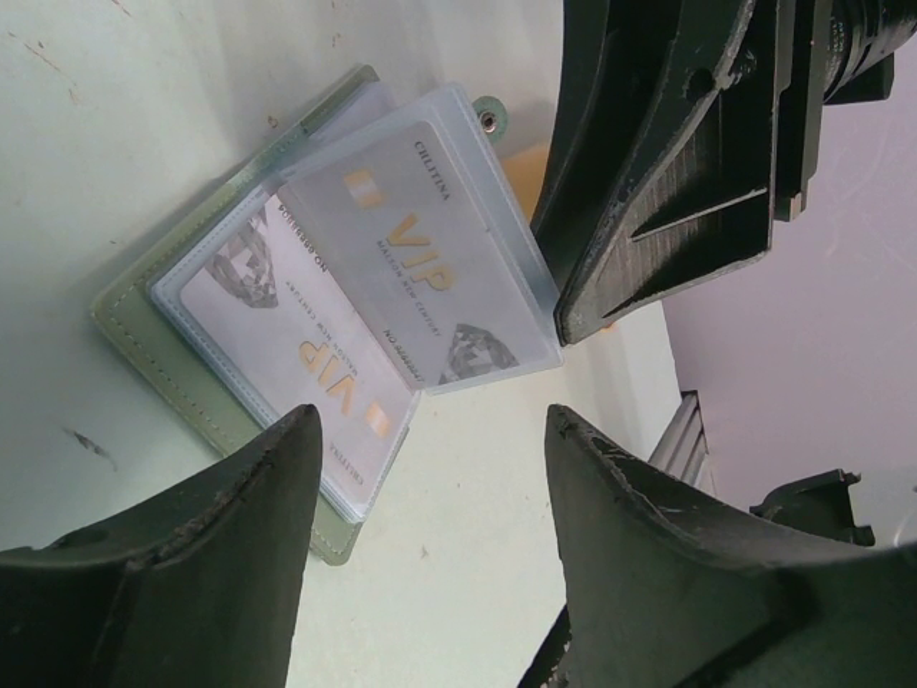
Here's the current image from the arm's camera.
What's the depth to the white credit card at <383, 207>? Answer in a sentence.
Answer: The white credit card at <383, 207> appears at a camera distance of 0.18 m.
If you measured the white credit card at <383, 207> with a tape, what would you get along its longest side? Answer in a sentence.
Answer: The length of the white credit card at <383, 207> is about 0.08 m.
